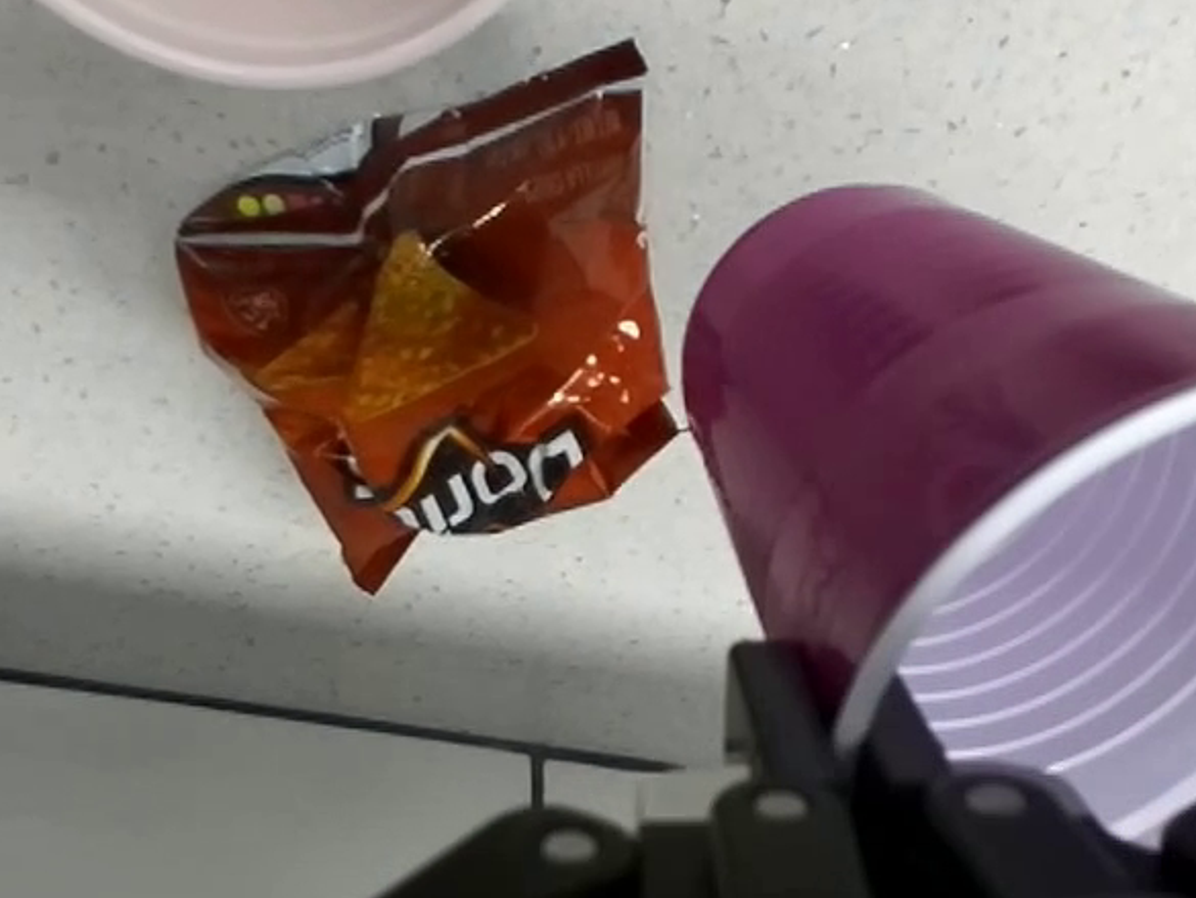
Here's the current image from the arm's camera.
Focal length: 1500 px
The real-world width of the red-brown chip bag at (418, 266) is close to 10 cm.
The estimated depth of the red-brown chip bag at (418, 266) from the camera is 33 cm.
